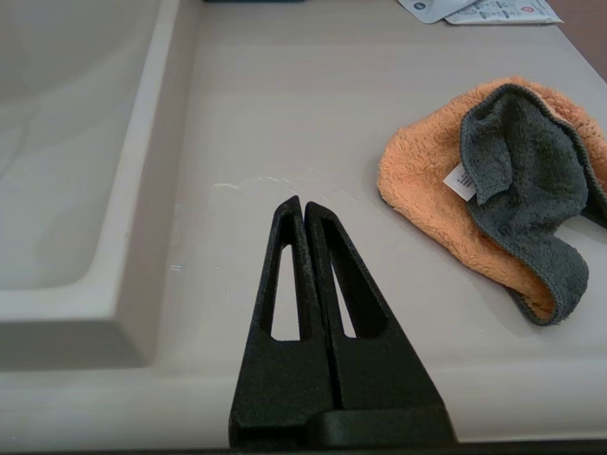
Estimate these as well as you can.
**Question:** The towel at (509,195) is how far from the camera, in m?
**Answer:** 0.256 m

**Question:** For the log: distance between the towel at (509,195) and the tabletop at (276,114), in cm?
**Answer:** 17.2 cm

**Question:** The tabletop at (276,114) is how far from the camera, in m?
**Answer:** 0.313 m

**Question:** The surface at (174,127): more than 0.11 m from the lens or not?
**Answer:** yes

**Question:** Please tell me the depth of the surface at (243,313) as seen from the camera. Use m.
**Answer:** 0.227 m

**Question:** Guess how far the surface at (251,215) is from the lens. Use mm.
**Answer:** 263 mm

